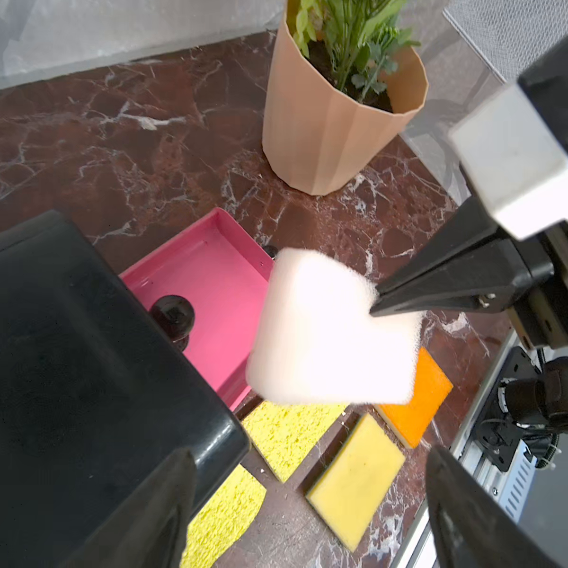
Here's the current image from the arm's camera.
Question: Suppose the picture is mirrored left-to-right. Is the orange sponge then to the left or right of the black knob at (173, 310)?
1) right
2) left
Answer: 2

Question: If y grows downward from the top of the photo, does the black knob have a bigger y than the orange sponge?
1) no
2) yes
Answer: 1

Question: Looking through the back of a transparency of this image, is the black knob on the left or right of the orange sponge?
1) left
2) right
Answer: 2

